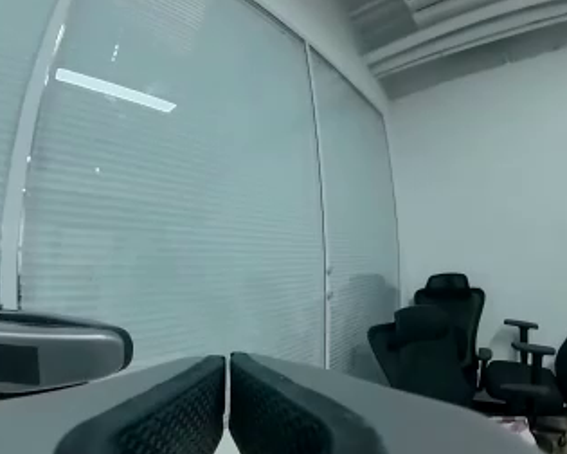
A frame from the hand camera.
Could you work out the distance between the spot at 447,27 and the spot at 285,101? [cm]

154.3

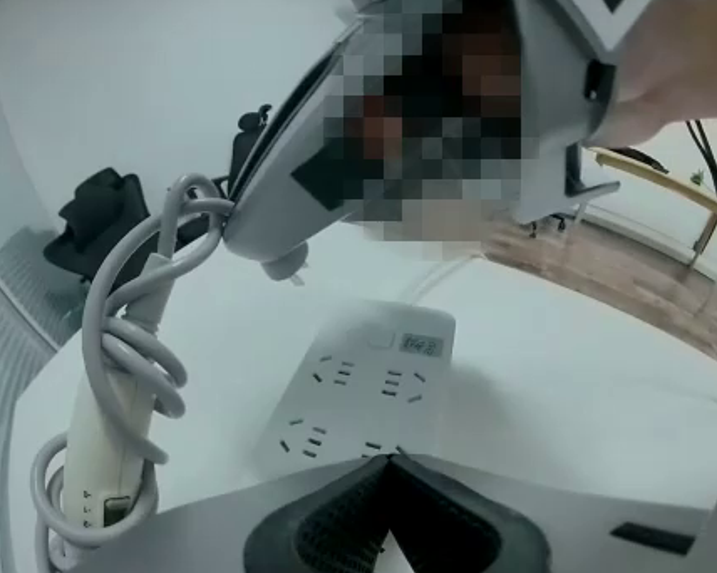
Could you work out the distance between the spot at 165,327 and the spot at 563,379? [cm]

39.7

